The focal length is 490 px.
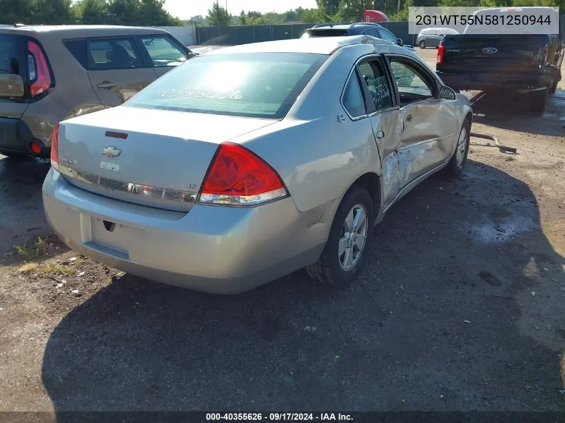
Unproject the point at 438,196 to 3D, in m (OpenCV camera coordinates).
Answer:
(1.71, -0.16, 5.32)

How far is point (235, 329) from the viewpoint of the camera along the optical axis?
9.72 feet

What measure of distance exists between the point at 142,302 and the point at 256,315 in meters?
0.77

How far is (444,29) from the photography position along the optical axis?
3653cm

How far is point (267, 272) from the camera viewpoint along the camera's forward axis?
264cm

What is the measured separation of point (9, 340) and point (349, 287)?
2.16 m

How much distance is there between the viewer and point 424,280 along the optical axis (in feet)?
11.7

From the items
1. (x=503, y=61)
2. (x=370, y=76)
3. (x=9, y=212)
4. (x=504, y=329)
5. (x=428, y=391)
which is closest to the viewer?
(x=428, y=391)

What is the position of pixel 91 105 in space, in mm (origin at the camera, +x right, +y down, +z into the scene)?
(-2159, -1204, 5512)

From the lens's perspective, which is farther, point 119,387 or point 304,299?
point 304,299

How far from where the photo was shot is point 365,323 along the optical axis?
9.96 ft

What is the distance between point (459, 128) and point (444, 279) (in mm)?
2406

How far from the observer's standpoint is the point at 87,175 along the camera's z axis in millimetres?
2828

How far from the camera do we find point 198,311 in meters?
3.14

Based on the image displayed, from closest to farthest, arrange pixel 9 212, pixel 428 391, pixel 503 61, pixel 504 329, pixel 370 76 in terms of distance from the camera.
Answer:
pixel 428 391
pixel 504 329
pixel 370 76
pixel 9 212
pixel 503 61

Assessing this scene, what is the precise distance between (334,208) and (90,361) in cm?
163

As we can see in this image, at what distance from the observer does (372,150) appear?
132 inches

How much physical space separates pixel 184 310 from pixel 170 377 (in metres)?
0.64

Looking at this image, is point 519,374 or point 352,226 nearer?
point 519,374

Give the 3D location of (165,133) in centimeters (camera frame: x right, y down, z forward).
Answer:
(-63, -42, 261)

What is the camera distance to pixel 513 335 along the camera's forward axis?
2928 millimetres

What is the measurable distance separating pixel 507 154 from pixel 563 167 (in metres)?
0.84

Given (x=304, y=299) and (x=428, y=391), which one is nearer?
(x=428, y=391)
